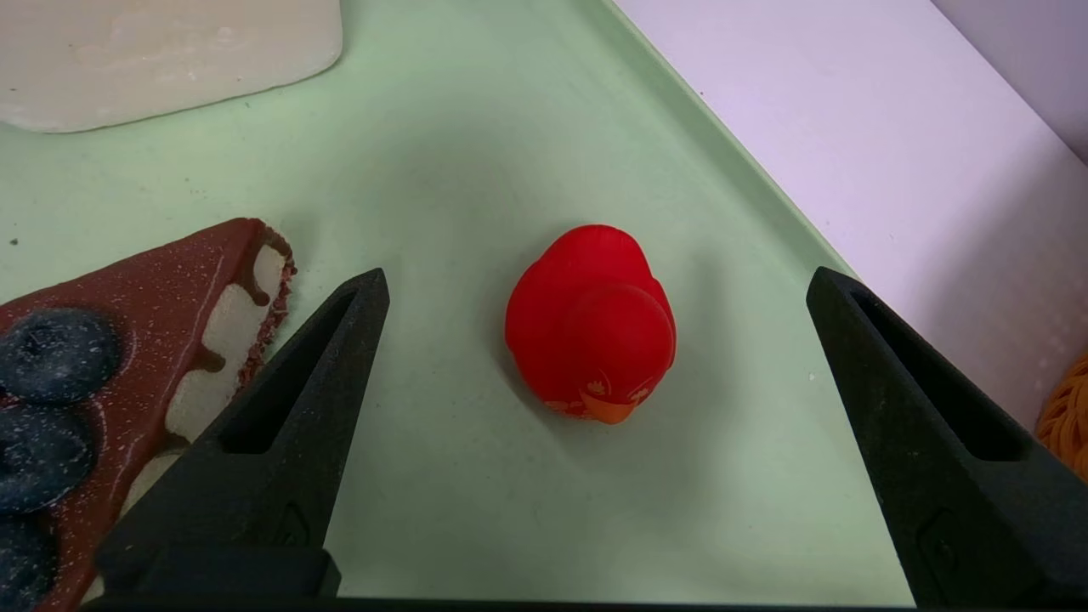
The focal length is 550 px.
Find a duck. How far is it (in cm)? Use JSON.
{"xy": [591, 323], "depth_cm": 12.3}
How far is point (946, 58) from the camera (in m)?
0.250
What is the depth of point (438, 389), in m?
0.147
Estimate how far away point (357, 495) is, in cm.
13.5
